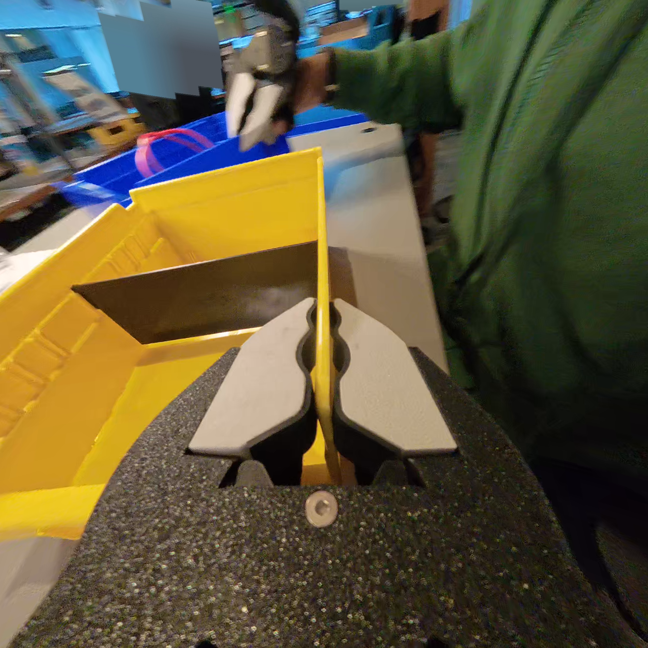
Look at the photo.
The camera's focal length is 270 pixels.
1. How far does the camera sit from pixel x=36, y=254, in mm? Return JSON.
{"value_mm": 495}
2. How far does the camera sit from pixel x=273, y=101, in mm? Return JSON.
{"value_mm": 370}
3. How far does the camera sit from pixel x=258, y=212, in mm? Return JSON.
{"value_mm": 302}
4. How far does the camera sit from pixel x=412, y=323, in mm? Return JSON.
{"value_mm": 231}
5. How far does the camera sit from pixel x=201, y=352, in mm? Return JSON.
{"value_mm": 244}
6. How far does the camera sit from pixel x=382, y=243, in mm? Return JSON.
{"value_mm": 318}
